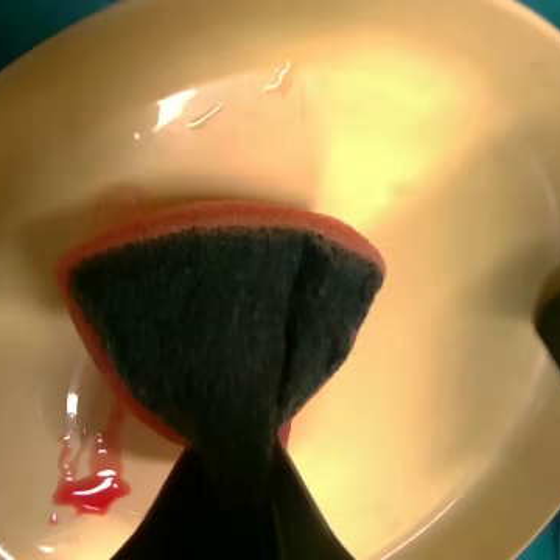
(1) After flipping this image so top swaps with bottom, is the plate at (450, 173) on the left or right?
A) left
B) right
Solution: B) right
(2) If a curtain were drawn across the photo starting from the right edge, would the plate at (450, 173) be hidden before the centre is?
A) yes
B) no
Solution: A) yes
